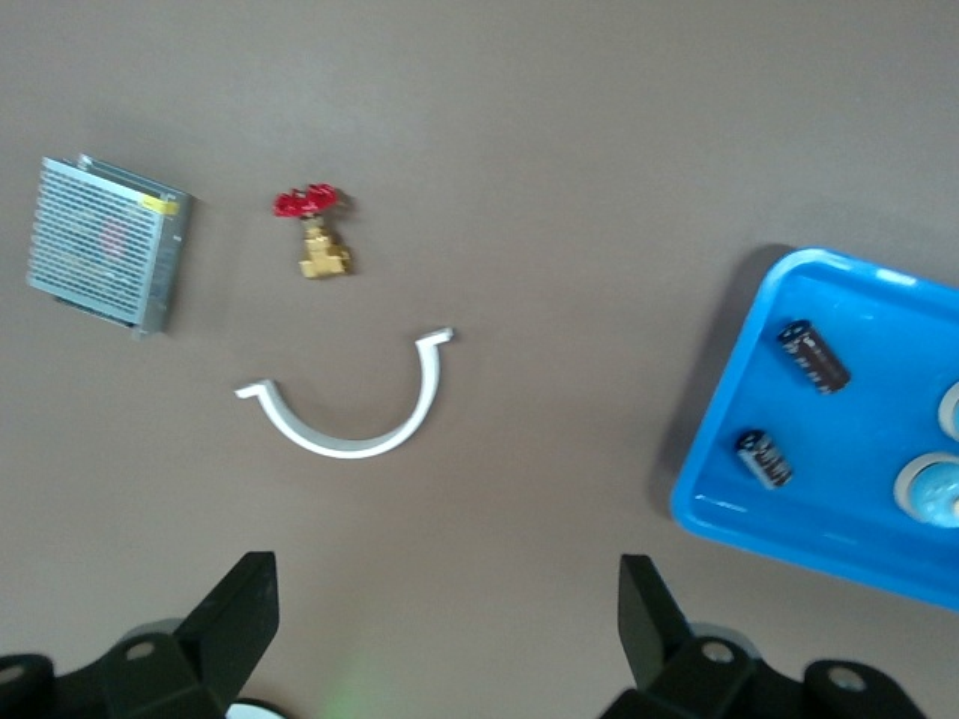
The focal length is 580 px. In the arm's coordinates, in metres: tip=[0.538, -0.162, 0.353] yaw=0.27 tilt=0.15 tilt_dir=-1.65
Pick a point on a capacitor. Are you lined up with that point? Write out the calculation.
Capacitor: pixel (800, 340)
Spot straight below the gripper: (493, 342)
Offset right in the image ≈ 0.251 m
Offset up in the image ≈ 0.005 m
Image right, in the arm's axes = (cos(yaw), sin(yaw)) = (cos(0.27), sin(0.27)) = (0.964, 0.267)
Image up, in the arm's axes = (-sin(yaw), cos(yaw)) = (-0.267, 0.964)
Move = offset right × image right + offset up × image up = 0.251 × (0.964, 0.267) + 0.005 × (-0.267, 0.964) = (0.241, 0.072) m
Goal = tip + move = (0.538, -0.162) + (0.241, 0.072) = (0.779, -0.090) m
Length of the move = √(0.241² + 0.072²) = 0.252 m
Lined up (within 0.02 m)? 0.252 ≥ 0.02, so no
